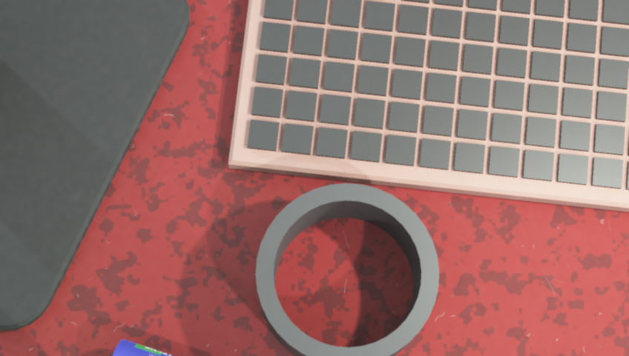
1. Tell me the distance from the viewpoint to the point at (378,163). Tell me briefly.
Close to 28.0 in.
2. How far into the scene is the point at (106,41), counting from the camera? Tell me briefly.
28.7 in, roughly.
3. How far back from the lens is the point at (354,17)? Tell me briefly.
Roughly 28.6 in.
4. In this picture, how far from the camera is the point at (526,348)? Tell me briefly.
Estimated at 27.8 in.
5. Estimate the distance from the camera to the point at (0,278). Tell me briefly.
Its depth is about 27.5 in.
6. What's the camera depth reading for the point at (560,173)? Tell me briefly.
Approximately 27.9 in.
